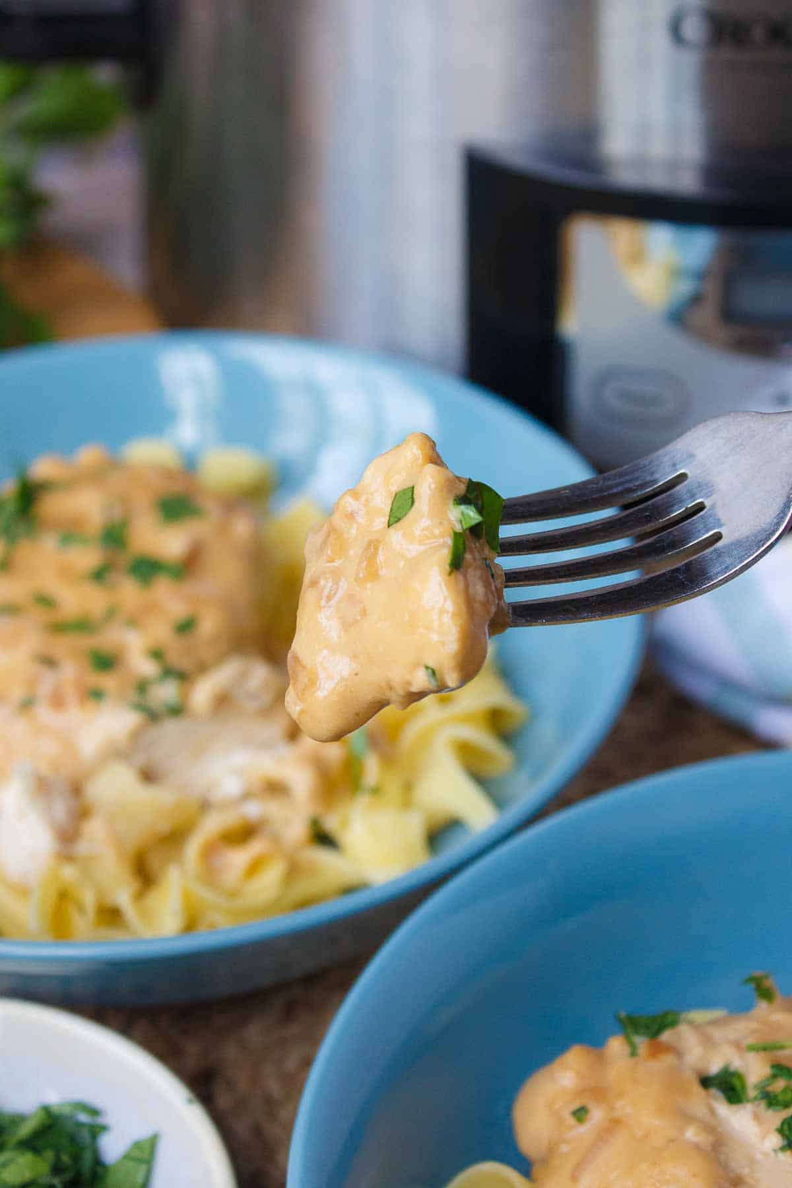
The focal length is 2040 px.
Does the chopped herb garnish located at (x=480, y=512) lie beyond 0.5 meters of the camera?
no

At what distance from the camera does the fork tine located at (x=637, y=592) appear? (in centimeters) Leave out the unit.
29.6

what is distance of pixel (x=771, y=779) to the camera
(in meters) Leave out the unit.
0.354

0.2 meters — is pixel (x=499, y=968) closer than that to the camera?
no

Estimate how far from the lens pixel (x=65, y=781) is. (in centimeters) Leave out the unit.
41.3

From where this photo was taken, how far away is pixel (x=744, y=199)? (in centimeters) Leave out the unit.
43.9

